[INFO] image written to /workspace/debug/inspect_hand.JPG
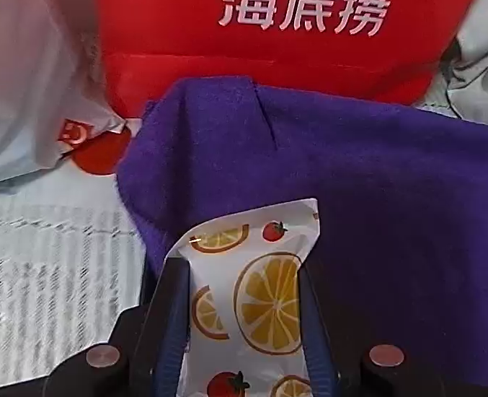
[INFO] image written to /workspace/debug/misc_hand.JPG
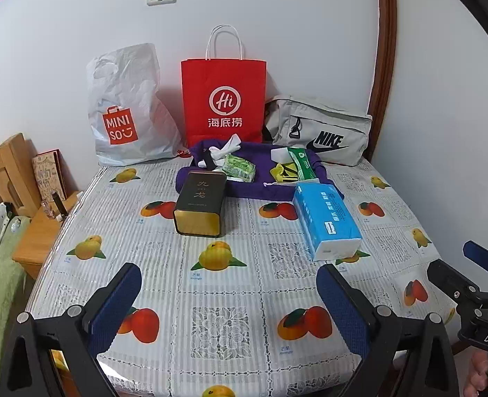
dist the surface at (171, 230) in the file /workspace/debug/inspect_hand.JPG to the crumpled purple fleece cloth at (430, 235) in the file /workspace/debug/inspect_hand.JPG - 6.4 in
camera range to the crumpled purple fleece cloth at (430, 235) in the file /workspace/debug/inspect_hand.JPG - 10.4 in
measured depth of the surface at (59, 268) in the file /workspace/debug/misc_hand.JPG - 10.5 in
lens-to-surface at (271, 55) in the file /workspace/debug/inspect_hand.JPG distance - 9.9 in
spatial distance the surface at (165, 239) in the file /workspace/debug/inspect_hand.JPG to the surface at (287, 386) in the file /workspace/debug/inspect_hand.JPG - 4.0 in
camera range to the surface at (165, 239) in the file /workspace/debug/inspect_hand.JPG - 7.8 in
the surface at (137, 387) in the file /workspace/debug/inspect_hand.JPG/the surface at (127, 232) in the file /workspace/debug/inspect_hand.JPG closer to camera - the surface at (137, 387) in the file /workspace/debug/inspect_hand.JPG
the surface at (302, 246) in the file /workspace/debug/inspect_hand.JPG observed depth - 5.2 in
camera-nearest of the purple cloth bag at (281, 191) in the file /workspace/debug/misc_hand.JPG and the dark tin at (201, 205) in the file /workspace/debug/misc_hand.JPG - the dark tin
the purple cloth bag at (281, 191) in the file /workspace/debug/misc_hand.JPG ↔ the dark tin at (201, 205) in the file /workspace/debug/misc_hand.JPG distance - 7.4 in
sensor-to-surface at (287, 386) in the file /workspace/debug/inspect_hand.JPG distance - 4.4 in
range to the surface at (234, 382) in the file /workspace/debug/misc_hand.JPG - 7.5 in
